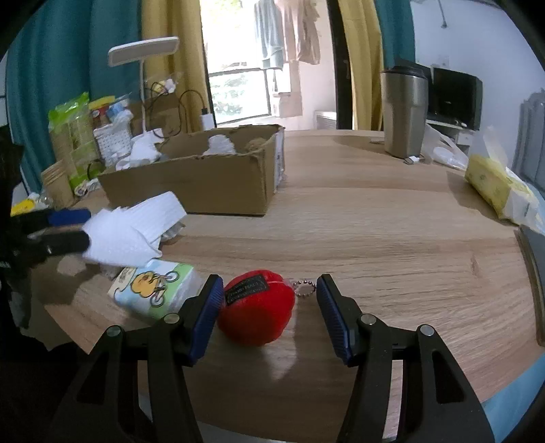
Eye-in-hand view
The point at (368, 381) and the point at (440, 222) differ in depth, and the closer of them is the point at (368, 381).
The 3D distance between the point at (296, 55) and the point at (368, 381) comes to 194 cm.
distance from the point at (440, 222) to the point at (388, 306) is roughly 13 cm
The range offset of the point at (339, 183) beyond the point at (388, 306) is 14 cm.
From where the picture was taken, the point at (296, 55) is about 133 cm away.
The photo places the point at (417, 261) at a depth of 14 cm.
From the point at (417, 261) to the point at (140, 96) it is 61 cm.
